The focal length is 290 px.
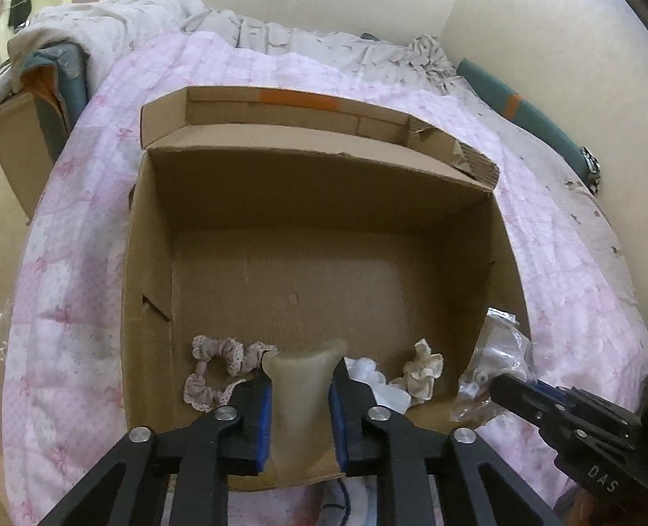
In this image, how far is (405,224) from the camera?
28.2 cm

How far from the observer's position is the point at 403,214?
260 mm

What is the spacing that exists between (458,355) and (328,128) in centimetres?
30.8

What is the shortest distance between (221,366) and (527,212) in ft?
2.12

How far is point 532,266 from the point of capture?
1.233 feet

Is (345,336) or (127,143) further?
(127,143)

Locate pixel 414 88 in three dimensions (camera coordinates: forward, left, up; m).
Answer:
(0.871, -0.341, 0.642)

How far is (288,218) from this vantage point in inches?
9.62

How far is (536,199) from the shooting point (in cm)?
59.6

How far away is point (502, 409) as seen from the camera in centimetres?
14.6

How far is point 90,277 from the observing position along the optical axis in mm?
202

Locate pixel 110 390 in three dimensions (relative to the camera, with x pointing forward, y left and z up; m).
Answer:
(0.164, 0.169, -0.099)

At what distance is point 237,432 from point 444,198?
0.24 meters

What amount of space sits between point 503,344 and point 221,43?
0.87 metres

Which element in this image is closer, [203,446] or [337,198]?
[203,446]

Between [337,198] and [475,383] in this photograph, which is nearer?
[475,383]

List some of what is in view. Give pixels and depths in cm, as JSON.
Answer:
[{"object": "open cardboard box", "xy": [147, 293], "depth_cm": 14.1}, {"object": "cream scrunchie", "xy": [423, 371], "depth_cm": 21.5}, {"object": "bag", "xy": [497, 353], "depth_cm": 14.7}, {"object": "grey-white plush", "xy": [344, 506], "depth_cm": 13.3}, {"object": "pink bedspread", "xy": [65, 320], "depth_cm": 17.2}, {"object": "frilly scrunchie", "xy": [213, 366], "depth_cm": 19.7}]

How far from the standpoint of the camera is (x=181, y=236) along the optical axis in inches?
8.92
